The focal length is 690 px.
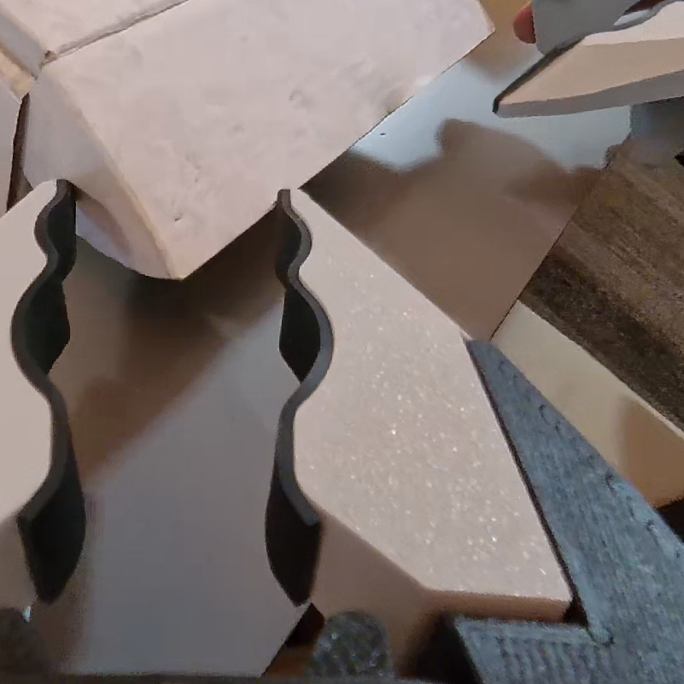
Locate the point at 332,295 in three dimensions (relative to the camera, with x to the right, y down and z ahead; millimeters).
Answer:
(-2, -7, 105)

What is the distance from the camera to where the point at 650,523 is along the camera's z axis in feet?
0.266

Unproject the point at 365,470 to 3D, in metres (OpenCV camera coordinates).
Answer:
(0.002, 0.013, 0.080)

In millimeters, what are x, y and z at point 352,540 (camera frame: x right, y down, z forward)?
(0, 19, 73)

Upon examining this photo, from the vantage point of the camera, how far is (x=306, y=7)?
0.549 feet

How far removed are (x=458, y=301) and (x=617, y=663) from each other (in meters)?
0.170

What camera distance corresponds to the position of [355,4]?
18.1 cm

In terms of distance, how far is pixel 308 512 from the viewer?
0.244 ft

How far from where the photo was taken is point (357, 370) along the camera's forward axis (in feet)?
0.302

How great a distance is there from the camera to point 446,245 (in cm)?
24.2

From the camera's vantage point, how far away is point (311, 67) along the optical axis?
167mm

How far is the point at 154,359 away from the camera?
0.570ft

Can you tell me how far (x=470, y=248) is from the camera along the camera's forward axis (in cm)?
24.7
